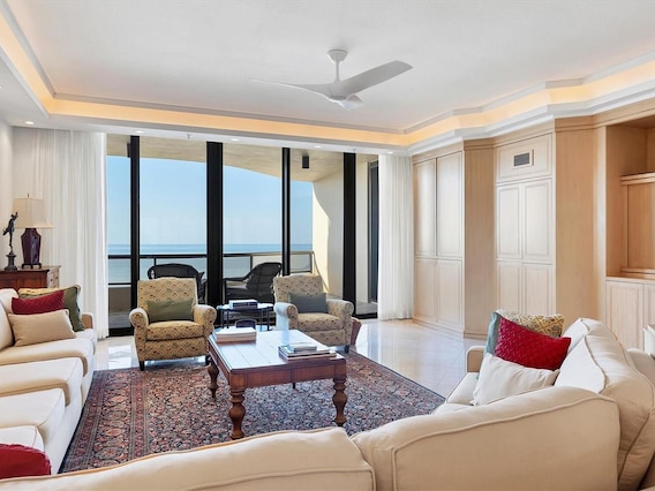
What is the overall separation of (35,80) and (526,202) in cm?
529

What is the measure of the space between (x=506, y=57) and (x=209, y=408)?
12.7 feet

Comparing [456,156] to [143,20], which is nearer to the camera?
[143,20]

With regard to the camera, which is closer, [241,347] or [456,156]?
[241,347]

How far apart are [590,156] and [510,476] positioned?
16.0 ft

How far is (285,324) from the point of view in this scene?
5.08 m

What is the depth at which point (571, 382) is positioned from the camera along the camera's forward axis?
4.65 feet

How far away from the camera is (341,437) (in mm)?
917

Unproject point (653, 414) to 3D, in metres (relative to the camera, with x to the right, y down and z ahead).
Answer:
(0.76, 0.39, 1.06)

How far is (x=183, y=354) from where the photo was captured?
185 inches

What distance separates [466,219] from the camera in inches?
239

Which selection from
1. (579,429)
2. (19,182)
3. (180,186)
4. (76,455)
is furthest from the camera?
(180,186)

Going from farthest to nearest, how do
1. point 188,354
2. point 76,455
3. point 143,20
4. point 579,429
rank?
1. point 188,354
2. point 143,20
3. point 76,455
4. point 579,429

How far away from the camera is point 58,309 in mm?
3940

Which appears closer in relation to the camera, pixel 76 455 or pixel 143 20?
pixel 76 455

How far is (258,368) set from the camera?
302 cm

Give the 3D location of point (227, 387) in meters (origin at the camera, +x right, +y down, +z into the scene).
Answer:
(-0.85, 1.22, 4.02)

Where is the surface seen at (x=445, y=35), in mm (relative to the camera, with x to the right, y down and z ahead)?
(942, -1676, 3688)

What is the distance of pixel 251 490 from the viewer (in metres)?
0.76

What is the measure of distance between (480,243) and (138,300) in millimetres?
4149

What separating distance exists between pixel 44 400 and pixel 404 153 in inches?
230

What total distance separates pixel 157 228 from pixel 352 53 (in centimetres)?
391

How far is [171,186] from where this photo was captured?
6.65 meters
